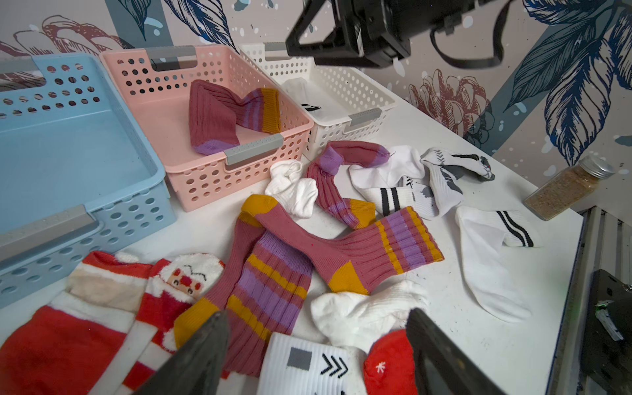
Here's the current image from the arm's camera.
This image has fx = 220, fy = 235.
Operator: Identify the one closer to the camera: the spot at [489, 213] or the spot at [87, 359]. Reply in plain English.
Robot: The nearer one is the spot at [87, 359].
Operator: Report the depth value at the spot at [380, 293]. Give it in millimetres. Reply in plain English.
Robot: The spot at [380, 293] sits about 259 millimetres away.
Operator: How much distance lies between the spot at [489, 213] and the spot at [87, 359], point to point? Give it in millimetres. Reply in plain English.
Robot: Looks like 555 millimetres.
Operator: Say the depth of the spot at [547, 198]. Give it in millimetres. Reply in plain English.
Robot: It's 414 millimetres away.
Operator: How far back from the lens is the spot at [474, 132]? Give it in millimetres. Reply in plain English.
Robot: It's about 622 millimetres away.
